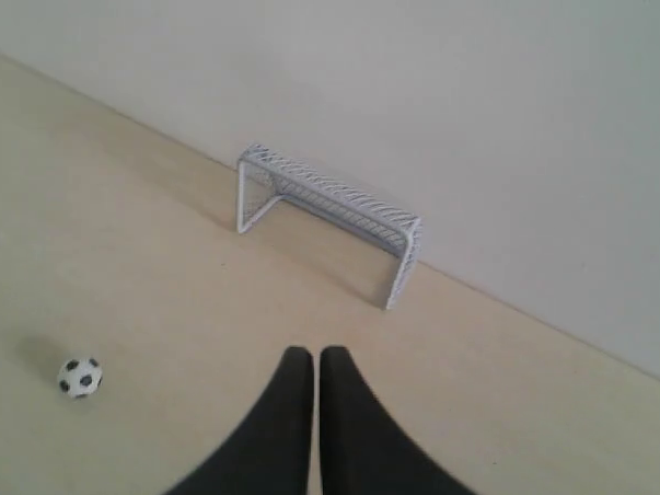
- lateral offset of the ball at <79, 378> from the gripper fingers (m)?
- Around 0.200 m to the left.
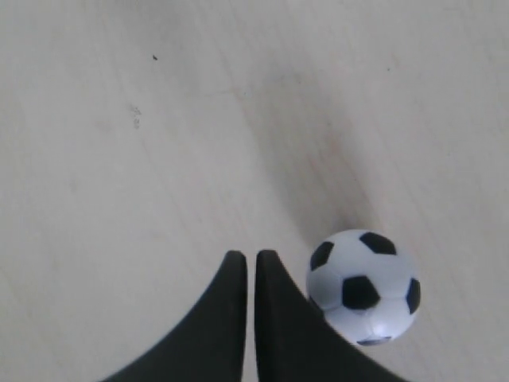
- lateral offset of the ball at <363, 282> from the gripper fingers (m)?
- Around 0.031 m to the right.
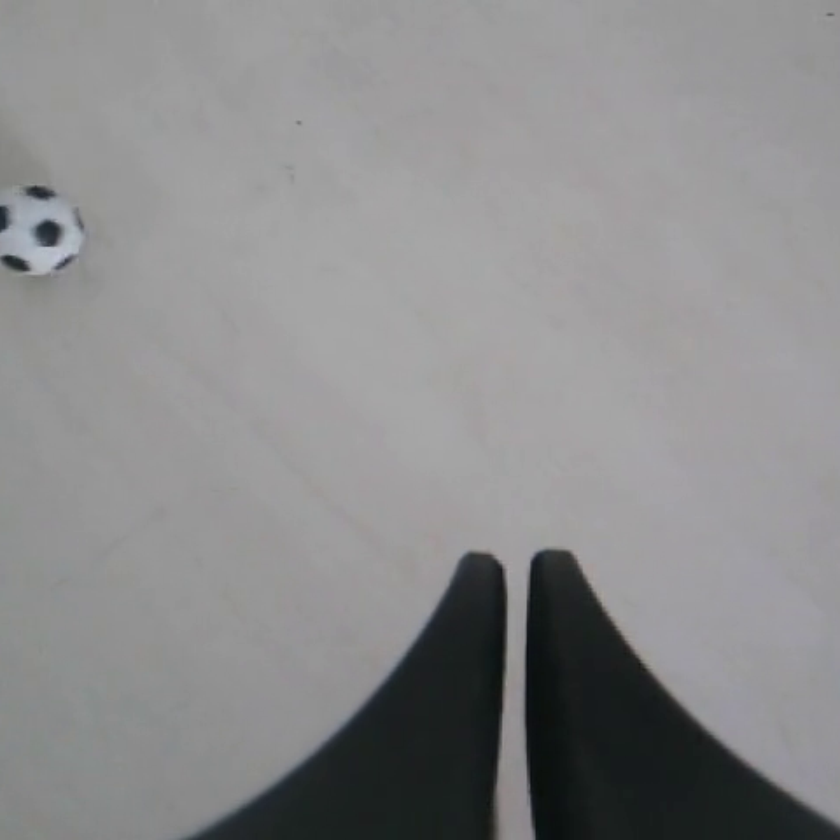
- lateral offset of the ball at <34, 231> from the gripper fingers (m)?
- Around 0.202 m to the left.
